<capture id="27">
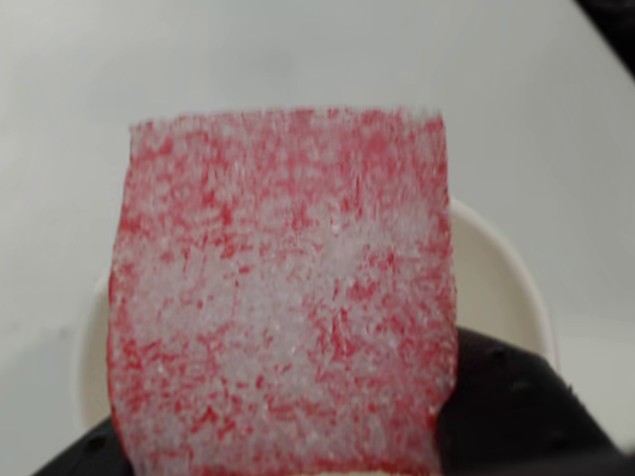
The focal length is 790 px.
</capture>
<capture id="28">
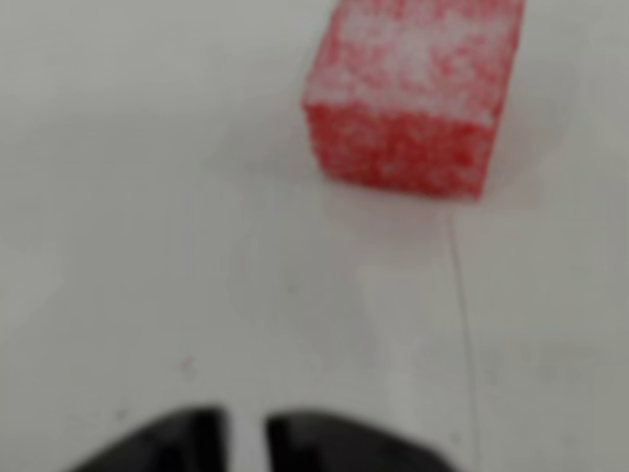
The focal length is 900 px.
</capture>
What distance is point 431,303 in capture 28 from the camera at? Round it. 9 inches.
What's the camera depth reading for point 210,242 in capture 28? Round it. 10 inches.
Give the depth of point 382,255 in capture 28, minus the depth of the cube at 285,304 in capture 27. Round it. 6 inches.
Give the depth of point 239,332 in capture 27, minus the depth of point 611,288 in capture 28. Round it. -5 inches.
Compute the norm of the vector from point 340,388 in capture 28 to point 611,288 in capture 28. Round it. 3 inches.
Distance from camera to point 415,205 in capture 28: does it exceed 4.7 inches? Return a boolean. True
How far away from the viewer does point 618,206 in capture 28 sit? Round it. 10 inches.
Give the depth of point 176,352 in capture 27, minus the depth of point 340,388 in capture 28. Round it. -5 inches.
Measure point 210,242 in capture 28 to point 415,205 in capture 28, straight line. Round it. 2 inches.
